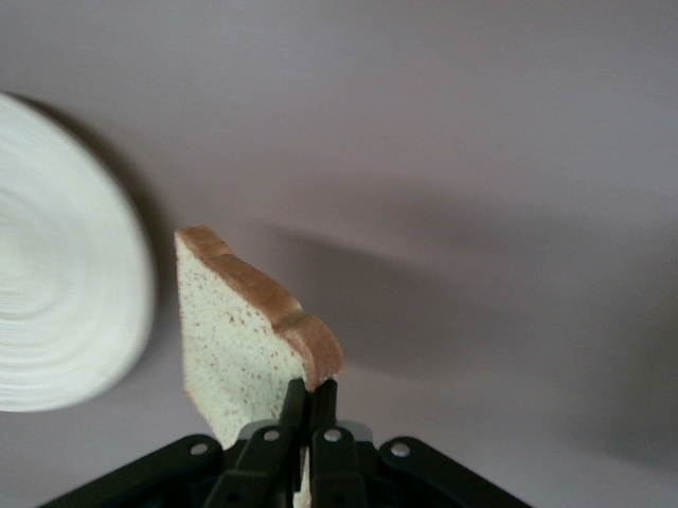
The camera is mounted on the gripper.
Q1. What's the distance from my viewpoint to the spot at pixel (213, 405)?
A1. about 20.6cm

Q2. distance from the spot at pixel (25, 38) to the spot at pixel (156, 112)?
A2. about 10.8cm

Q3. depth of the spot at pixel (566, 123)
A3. about 32.6cm

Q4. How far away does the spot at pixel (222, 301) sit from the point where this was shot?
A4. about 18.0cm

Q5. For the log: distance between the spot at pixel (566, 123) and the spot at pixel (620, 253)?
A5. about 13.0cm

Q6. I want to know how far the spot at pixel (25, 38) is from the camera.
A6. about 31.4cm

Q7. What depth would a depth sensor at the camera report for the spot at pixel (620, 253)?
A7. about 36.3cm

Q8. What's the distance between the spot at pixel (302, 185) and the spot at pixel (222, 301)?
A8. about 18.7cm

